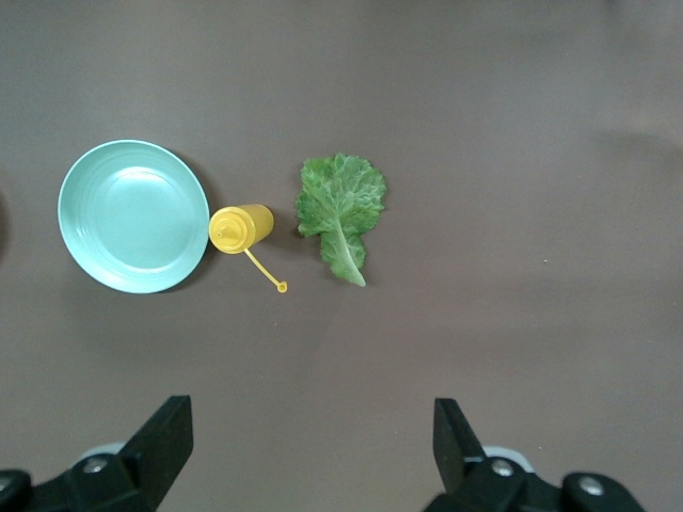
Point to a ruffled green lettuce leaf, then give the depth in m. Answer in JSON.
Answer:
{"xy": [342, 208], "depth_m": 0.527}

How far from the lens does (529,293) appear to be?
1.849 ft

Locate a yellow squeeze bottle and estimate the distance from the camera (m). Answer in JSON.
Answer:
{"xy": [240, 226], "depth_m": 0.404}

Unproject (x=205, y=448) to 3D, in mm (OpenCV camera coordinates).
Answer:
(-207, 284, 611)

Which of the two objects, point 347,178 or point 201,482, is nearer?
point 347,178

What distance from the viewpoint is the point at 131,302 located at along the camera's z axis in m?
0.576

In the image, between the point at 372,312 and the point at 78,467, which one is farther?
the point at 372,312

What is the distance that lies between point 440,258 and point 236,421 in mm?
377

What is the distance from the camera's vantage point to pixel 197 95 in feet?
1.733

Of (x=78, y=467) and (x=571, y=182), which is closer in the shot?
(x=78, y=467)

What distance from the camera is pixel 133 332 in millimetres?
583

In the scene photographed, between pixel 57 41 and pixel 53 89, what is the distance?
59 mm

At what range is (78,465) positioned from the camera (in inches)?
4.11

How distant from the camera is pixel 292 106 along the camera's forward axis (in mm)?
528

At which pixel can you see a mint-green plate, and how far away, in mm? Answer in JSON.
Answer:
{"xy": [133, 217], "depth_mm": 550}

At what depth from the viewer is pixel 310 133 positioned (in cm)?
53.4

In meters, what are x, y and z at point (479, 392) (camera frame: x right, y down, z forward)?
(0.193, 0.192, 0.588)

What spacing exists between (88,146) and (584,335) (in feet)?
2.367

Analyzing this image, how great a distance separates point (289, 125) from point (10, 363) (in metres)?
0.530

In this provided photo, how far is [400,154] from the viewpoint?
536mm
